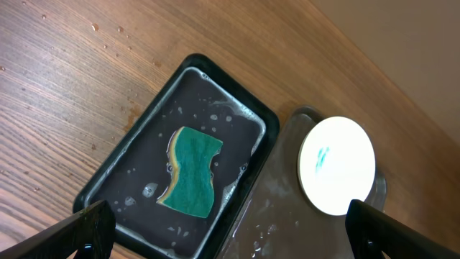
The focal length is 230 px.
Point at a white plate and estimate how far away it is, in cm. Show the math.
Position in the image: (336, 154)
Edge pixels: (336, 116), (336, 214)
Apparent size = 214 - 116 = 98 px
Physical size ≈ 19.0 cm
Distance = focal length · physical size / apparent size = 230 · 19.0 / 98 = 44.6 cm
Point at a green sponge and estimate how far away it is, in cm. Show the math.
Position in the image: (187, 197)
Edge pixels: (183, 212), (200, 132)
Apparent size = √((200 - 183)² + (212 - 132)²) = 82 px
Physical size ≈ 12.1 cm
Distance = focal length · physical size / apparent size = 230 · 12.1 / 82 = 33.9 cm
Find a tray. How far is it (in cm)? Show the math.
Position in the image: (202, 101)
Edge pixels: (132, 128), (238, 212)
Apparent size = √((238 - 132)² + (212 - 128)²) = 135 px
Physical size ≈ 20.0 cm
Distance = focal length · physical size / apparent size = 230 · 20.0 / 135 = 34.1 cm
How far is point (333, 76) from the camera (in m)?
0.51
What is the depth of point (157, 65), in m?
0.36
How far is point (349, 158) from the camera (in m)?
0.47
